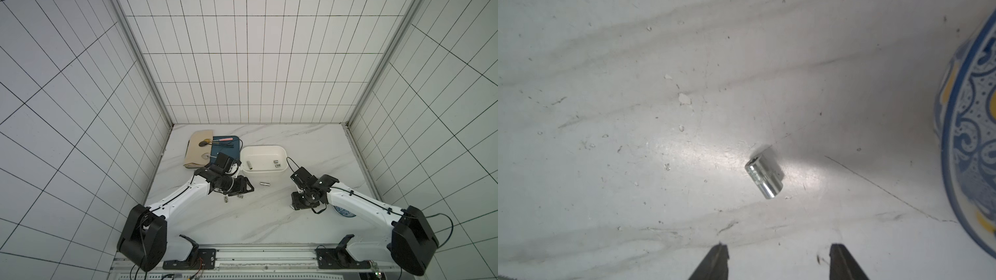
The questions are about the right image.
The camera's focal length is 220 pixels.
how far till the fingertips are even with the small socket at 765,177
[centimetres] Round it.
5 centimetres.
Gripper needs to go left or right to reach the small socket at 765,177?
Left.
